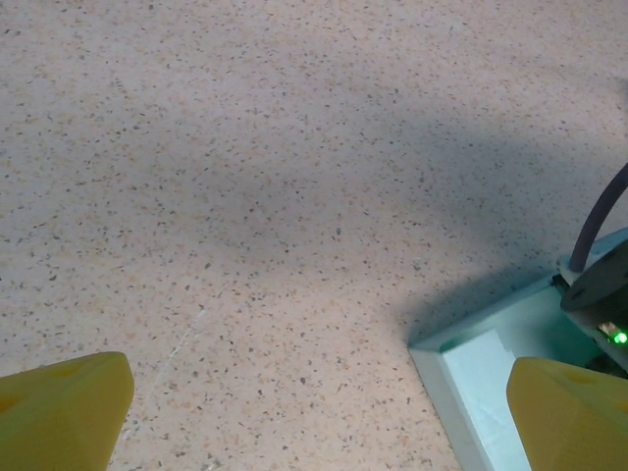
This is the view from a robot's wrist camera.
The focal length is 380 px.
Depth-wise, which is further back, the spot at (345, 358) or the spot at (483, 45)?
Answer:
The spot at (483, 45)
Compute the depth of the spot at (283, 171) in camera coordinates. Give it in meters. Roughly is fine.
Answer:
0.28 m
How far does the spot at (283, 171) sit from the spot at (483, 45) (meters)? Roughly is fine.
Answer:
0.25 m
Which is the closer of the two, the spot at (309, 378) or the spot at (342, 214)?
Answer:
The spot at (309, 378)
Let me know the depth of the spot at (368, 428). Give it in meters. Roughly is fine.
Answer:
0.24 m
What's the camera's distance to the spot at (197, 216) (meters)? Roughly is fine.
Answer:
0.26 m
